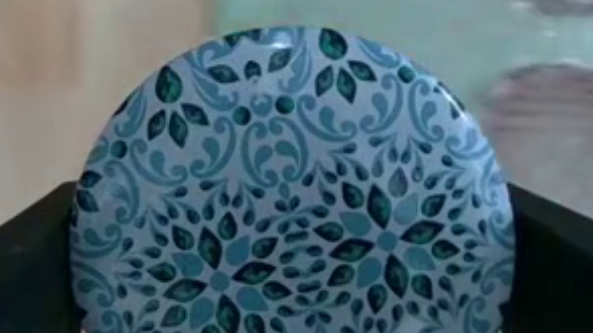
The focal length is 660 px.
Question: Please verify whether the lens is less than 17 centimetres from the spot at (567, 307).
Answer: yes

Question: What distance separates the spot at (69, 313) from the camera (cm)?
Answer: 9.0 centimetres

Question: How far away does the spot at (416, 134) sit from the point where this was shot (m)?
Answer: 0.089 metres

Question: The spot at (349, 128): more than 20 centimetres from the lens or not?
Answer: no

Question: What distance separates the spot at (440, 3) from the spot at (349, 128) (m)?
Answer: 0.275 metres

